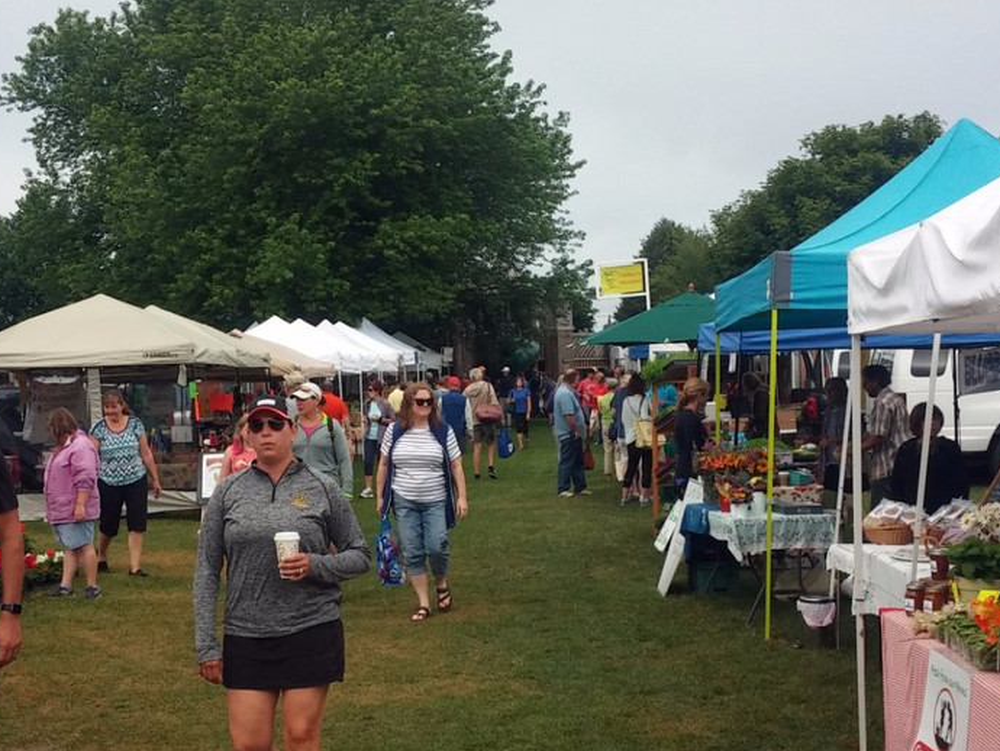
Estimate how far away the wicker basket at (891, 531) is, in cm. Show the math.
Edge pixels: (862, 531), (914, 533)
Actual span ≈ 29.8 cm
Apparent span = √((914 - 862)² + (533 - 531)²) = 52 px
Focal length ≈ 1410 px
Distance from the camera = focal length · actual span / apparent span = 1410 · 29.8 / 52 = 808.0 cm
